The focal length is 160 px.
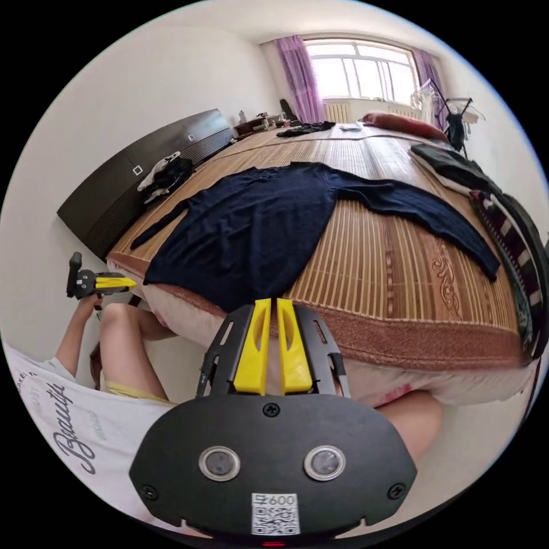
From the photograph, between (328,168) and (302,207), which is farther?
(328,168)

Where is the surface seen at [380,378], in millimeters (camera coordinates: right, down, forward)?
(159, 145, 182)

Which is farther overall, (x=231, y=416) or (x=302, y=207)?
(x=302, y=207)

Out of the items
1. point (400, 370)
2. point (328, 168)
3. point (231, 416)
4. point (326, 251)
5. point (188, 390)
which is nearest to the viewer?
point (231, 416)

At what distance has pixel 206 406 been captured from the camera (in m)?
0.04

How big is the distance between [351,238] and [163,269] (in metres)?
0.53

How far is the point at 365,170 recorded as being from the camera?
1.546 ft

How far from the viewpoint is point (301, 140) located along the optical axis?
2.781 ft

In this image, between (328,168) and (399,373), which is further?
(328,168)

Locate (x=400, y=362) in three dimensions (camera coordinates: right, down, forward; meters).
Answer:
(0.179, 0.115, 0.168)

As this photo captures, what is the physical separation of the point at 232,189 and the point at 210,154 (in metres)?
1.77

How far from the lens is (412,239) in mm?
248

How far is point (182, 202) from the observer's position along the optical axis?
0.68m

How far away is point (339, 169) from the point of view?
20.10 inches

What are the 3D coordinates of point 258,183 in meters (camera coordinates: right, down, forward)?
(-0.063, -0.395, 0.577)

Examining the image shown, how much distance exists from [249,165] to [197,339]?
0.90m

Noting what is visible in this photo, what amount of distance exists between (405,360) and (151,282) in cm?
63.6

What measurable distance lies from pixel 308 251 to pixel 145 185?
56.72 inches

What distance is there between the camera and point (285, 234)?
1.217 ft

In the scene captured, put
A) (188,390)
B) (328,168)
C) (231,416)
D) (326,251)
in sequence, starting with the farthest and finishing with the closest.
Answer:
(188,390), (328,168), (326,251), (231,416)

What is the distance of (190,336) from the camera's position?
15.34 inches

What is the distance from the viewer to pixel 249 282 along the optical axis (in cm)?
31.9

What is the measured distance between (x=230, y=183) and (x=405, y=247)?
2.393 ft
